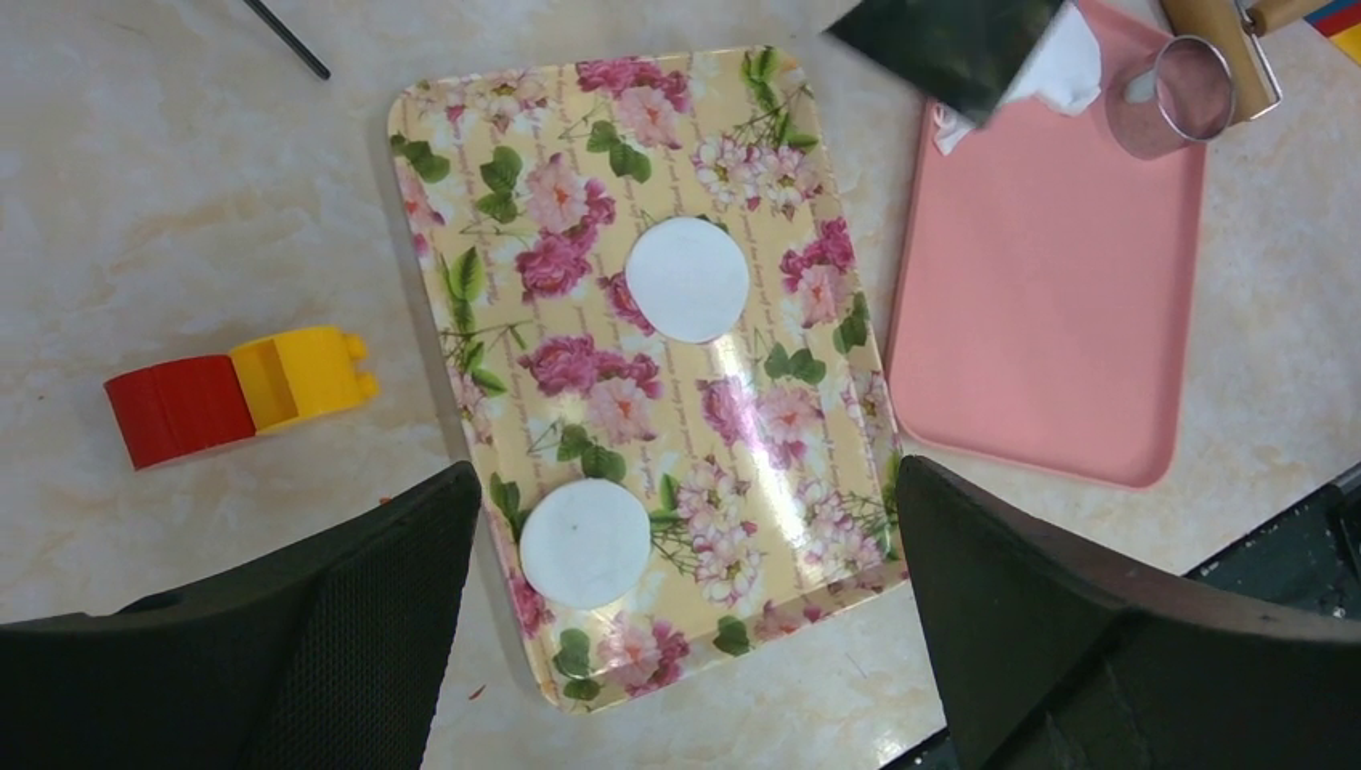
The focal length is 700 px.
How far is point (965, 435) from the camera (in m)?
0.407
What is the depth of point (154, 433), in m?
0.233
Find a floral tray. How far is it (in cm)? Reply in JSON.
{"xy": [554, 156], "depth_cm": 33.7}
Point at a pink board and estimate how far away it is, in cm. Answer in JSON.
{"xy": [1042, 320], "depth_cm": 43.0}
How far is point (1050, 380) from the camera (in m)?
0.429
